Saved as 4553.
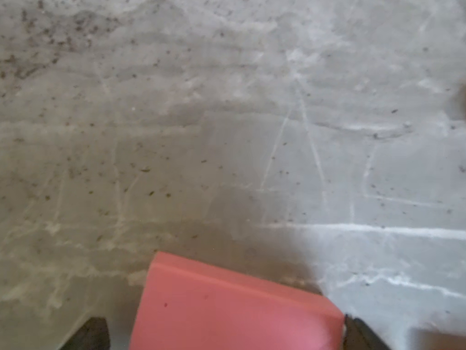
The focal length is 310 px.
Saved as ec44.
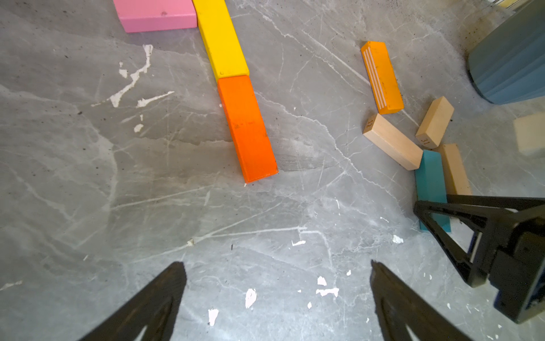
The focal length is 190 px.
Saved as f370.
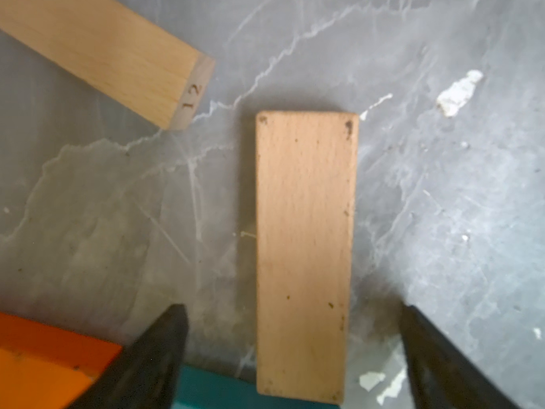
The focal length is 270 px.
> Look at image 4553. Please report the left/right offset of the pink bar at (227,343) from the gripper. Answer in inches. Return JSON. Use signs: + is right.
{"right_in": 0.1}
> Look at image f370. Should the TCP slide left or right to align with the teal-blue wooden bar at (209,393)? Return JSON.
{"value": "left"}
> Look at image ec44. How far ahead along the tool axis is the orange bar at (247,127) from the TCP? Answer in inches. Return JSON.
{"value_in": 4.0}
